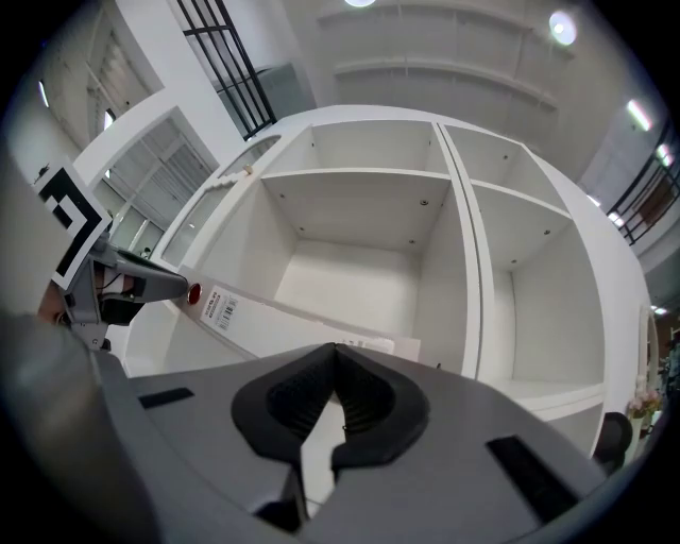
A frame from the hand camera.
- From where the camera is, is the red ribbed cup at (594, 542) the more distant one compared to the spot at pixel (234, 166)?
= not visible
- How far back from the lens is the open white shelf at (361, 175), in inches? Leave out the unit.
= 10.4
